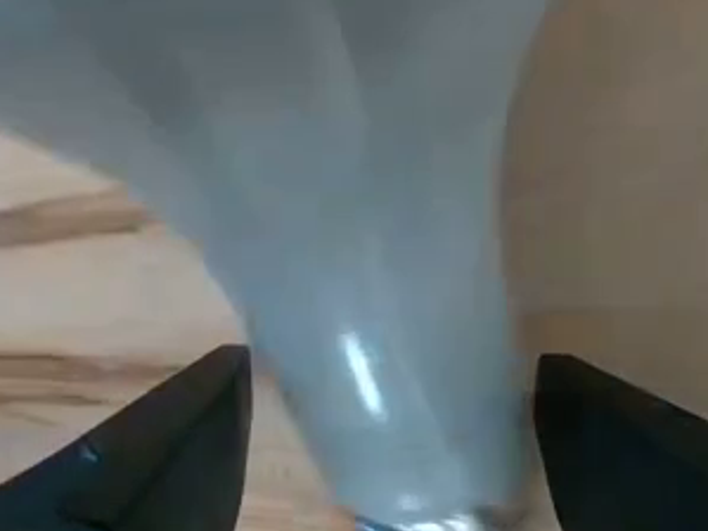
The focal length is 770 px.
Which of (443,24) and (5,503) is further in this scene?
(443,24)

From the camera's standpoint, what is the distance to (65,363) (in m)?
0.19

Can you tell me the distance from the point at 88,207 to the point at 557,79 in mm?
108

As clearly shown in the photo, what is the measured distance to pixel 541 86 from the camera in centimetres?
12.8

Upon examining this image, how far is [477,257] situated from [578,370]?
4.0cm

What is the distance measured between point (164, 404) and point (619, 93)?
0.277 ft

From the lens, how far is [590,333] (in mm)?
132

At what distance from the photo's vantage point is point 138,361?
175 millimetres

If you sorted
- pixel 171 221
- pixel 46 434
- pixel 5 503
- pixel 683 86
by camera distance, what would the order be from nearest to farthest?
pixel 5 503
pixel 683 86
pixel 171 221
pixel 46 434

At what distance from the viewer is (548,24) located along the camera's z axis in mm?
126

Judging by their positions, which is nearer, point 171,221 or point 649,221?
point 649,221

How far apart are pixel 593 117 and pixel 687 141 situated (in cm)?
1.5

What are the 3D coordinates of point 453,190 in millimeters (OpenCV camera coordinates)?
(17, -13, 135)

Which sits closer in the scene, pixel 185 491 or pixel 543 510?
pixel 185 491

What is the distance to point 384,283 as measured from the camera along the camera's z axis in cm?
13.3

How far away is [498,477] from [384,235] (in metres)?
0.05

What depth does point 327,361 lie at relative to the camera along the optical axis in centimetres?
13.4

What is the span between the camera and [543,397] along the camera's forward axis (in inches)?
4.16

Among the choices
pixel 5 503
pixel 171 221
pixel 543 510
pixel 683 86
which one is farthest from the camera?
pixel 171 221

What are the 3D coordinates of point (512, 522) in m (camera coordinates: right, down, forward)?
(0.027, 0.044, 0.132)

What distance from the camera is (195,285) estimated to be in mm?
161

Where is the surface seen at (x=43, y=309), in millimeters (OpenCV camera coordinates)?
(-78, 11, 189)
